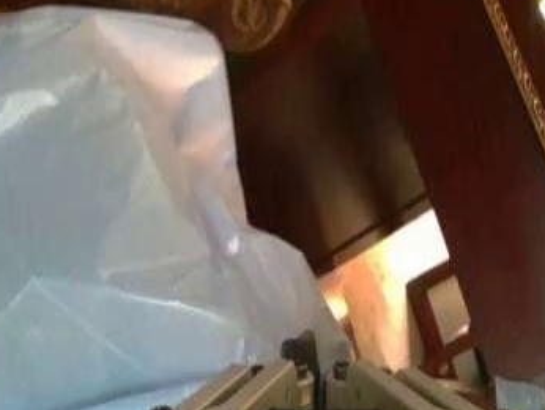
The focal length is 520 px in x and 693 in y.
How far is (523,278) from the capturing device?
51.6cm

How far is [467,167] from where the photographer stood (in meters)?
0.550

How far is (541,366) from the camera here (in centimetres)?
50.3

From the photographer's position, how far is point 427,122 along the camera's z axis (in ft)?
1.881

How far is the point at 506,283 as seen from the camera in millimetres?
523

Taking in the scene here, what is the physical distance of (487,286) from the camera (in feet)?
1.744

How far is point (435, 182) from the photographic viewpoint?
0.565m

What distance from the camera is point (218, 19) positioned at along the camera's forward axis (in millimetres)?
1051

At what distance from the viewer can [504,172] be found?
532mm
